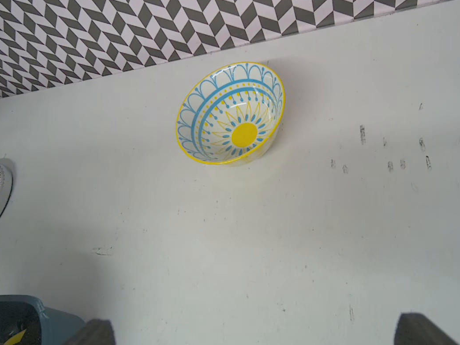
Moving straight along its axis, the tool tip reaches the level of the patterned bowl at (232, 107) after 0.280 m.
